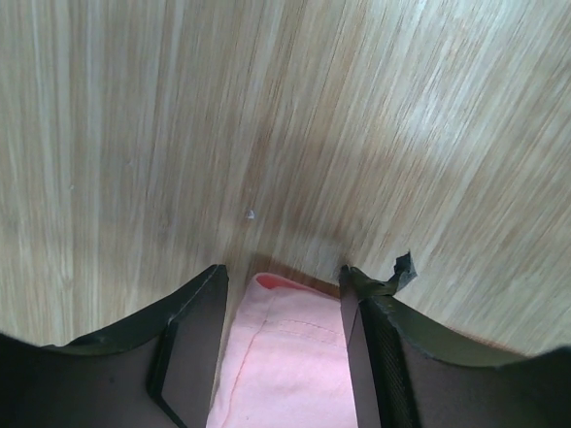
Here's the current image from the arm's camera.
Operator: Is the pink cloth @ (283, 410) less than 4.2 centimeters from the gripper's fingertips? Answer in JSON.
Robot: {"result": false}
